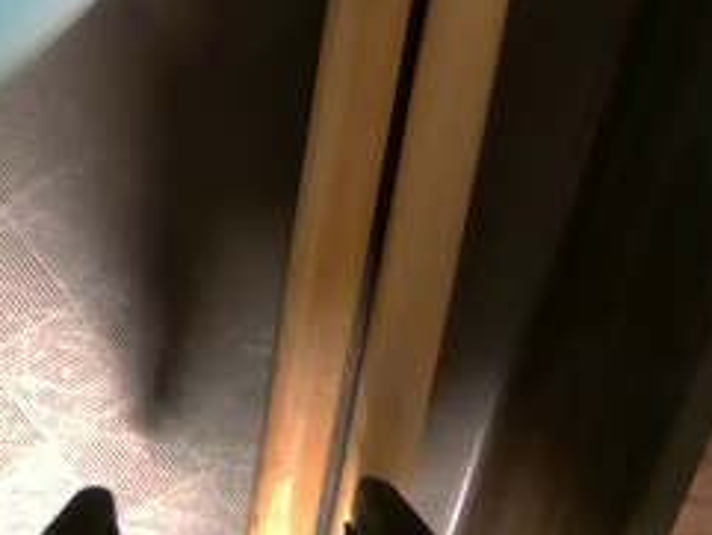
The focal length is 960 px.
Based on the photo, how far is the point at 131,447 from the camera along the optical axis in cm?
10.8

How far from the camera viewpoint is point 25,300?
0.331ft

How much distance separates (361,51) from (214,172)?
0.02m

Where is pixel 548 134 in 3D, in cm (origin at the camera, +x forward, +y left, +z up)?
(10.1, -1.9, 1.4)

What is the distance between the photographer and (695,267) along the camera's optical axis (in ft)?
0.36

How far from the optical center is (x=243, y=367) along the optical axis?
106mm

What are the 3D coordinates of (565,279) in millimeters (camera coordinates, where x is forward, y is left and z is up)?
(107, -22, -1)

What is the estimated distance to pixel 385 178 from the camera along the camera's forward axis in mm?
99

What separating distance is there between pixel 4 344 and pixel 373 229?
4.2cm

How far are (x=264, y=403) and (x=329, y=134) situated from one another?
0.03 meters

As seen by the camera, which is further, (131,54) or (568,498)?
(568,498)

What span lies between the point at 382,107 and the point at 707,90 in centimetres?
3.4

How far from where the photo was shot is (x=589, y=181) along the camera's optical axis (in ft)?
0.34

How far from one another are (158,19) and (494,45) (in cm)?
3.3

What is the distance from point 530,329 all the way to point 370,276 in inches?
0.78

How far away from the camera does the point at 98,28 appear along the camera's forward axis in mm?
92

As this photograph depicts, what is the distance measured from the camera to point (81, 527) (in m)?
0.08

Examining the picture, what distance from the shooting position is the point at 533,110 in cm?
10.0

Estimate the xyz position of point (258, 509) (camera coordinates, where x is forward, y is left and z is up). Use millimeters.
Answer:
(109, 11, -27)
